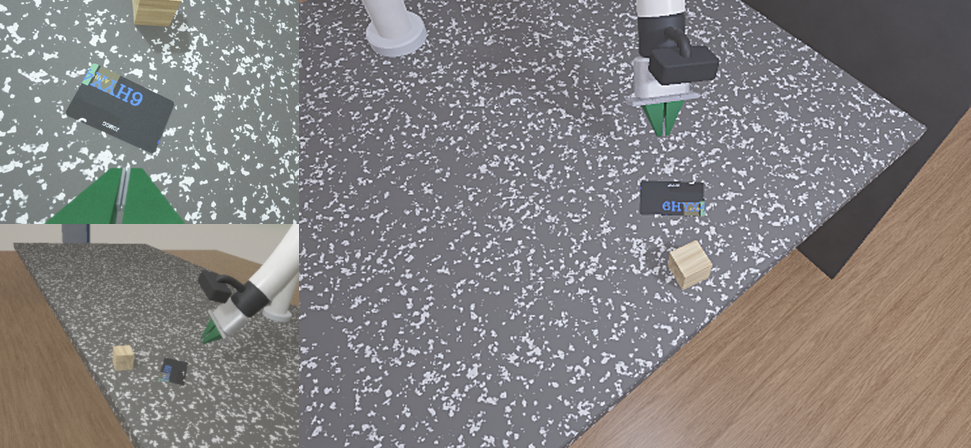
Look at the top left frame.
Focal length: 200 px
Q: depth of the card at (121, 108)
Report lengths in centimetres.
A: 18.0 cm.
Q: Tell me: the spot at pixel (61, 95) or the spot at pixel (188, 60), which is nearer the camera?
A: The spot at pixel (61, 95).
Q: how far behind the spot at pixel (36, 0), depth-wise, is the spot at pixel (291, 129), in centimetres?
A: 3.3 cm.
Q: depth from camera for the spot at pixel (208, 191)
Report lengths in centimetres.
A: 18.4 cm.
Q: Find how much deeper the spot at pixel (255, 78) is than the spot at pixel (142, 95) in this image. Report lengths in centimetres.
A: 3.2 cm.
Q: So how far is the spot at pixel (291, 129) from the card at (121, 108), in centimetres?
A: 18.6 cm.
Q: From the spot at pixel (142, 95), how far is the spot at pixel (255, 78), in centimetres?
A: 13.0 cm.
